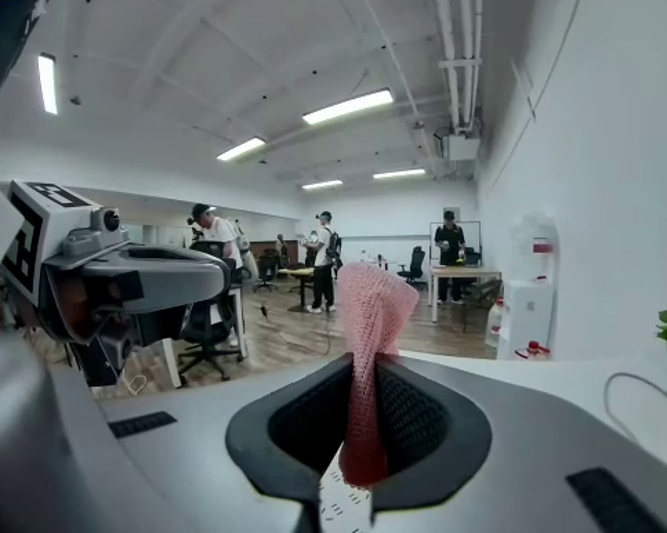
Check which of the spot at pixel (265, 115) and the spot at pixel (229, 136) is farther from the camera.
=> spot at pixel (229, 136)
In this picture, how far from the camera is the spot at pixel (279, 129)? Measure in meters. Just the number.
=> 3.81
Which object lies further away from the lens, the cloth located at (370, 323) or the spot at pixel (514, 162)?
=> spot at pixel (514, 162)
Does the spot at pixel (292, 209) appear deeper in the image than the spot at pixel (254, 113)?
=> Yes.
